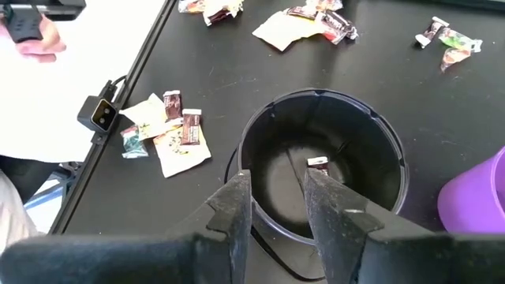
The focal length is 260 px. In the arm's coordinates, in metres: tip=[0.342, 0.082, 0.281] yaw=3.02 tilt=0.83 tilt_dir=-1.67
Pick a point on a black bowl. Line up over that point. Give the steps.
Black bowl: at (371, 146)
Going straight down, the gripper lands at: (265, 243)
Gap right in the image ≈ 0.135 m
Gap up in the image ≈ 0.106 m
Image right, in the arm's axes = (cos(yaw), sin(yaw)) = (cos(3.02), sin(3.02)) = (-0.993, 0.121)
Image up, in the arm's axes = (-sin(yaw), cos(yaw)) = (-0.121, -0.993)
Move = gap right × image right + gap up × image up = 0.135 × (-0.993, 0.121) + 0.106 × (-0.121, -0.993) = (-0.147, -0.089) m
Goal = tip + move = (0.342, 0.082) + (-0.147, -0.089) = (0.195, -0.007) m
Length of the move = √((-0.147)² + (-0.089)²) = 0.172 m
Lined up already (within 0.02 m)? 0.172 ≥ 0.02, so no
